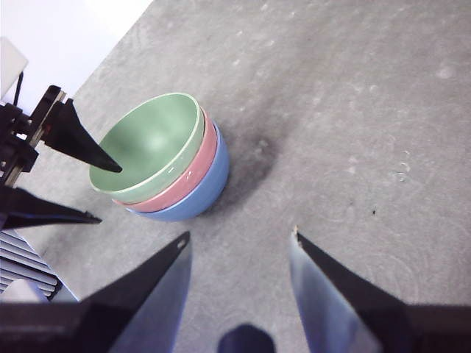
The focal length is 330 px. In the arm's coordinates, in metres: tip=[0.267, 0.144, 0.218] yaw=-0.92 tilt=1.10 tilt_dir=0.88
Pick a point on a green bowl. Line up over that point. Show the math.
Green bowl: pixel (147, 137)
Spot straight below the gripper: (338, 348)
Offset right in the image: about -0.193 m
Offset up in the image: about 0.255 m
Image right, in the arm's axes = (cos(yaw), sin(yaw)) = (cos(-0.92), sin(-0.92)) = (0.606, -0.796)
Image up, in the arm's axes = (-sin(yaw), cos(yaw)) = (0.796, 0.606)
Move = offset right * image right + offset up * image up = -0.193 * (0.606, -0.796) + 0.255 * (0.796, 0.606) = (0.086, 0.308) m
Target = tip + move = (0.267, 0.144) + (0.086, 0.308) = (0.353, 0.452) m
Length of the move = sqrt(0.086^2 + 0.308^2) = 0.320 m
Lined up before moving (within 0.02 m)? 0.320 >= 0.02, so no
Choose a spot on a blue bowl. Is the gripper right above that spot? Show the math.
Blue bowl: pixel (203, 195)
Spot straight below the gripper: (338, 348)
Offset right in the image: about -0.109 m
Offset up in the image: about 0.149 m
Image right, in the arm's axes = (cos(yaw), sin(yaw)) = (cos(-0.92), sin(-0.92)) = (0.606, -0.796)
Image up, in the arm's axes = (-sin(yaw), cos(yaw)) = (0.796, 0.606)
Move = offset right * image right + offset up * image up = -0.109 * (0.606, -0.796) + 0.149 * (0.796, 0.606) = (0.053, 0.177) m
Target = tip + move = (0.267, 0.144) + (0.053, 0.177) = (0.320, 0.321) m
Length of the move = sqrt(0.053^2 + 0.177^2) = 0.185 m
Lined up (within 0.02 m)? 0.185 >= 0.02, so no
